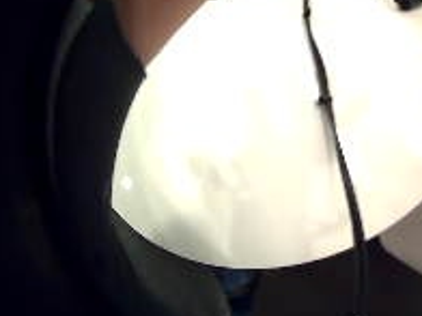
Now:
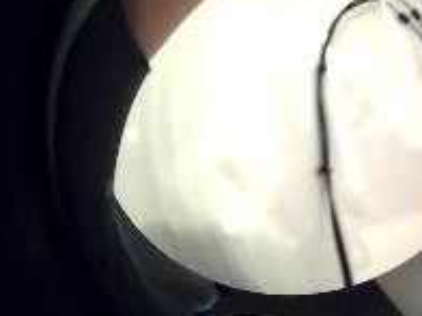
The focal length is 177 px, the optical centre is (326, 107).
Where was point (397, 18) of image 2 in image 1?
out of view
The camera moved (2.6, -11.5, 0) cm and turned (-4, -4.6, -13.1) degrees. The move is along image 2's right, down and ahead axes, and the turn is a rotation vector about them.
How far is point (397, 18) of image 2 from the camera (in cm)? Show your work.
Match in image 1: out of view, so can't triangulate
Estimated depth ≈ 27.9 cm
